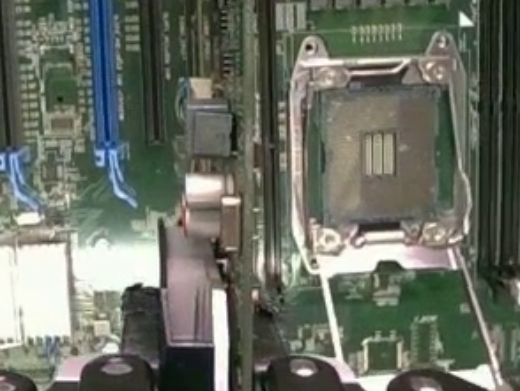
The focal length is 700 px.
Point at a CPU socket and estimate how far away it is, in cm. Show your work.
Location: (374, 151)
Opposite edges: (376, 57), (382, 260)
Size in the image = sqrt((382 - 376)**2 + (260 - 57)**2) = 203 px
Physical size ~ 8.6 cm
Depth = focal length * physical size / size in the image = 700 * 8.6 / 203 = 29.7 cm
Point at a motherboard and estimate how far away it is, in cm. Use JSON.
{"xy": [39, 107], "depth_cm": 29.3}
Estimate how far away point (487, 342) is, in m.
0.313
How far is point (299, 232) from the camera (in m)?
0.300
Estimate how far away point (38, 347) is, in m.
0.303
